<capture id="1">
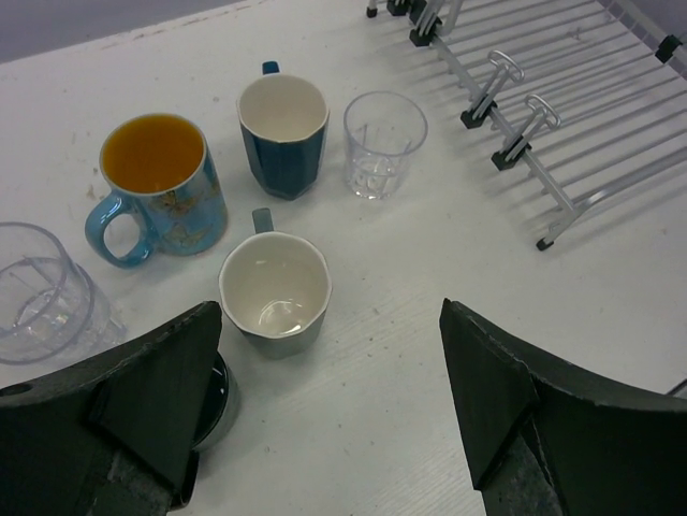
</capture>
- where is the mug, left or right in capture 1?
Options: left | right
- left
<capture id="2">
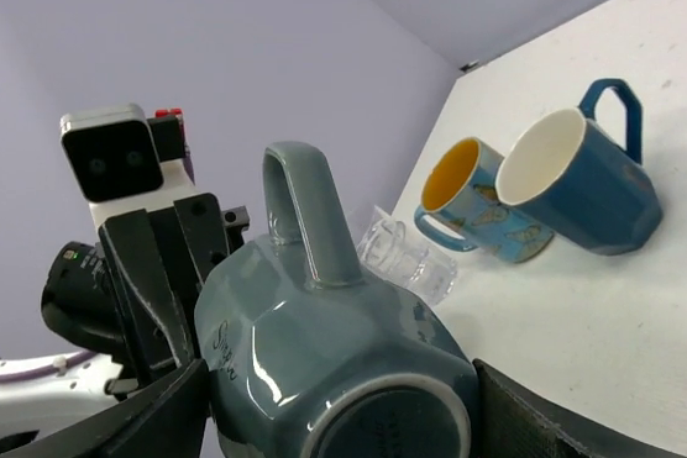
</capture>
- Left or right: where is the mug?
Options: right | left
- right
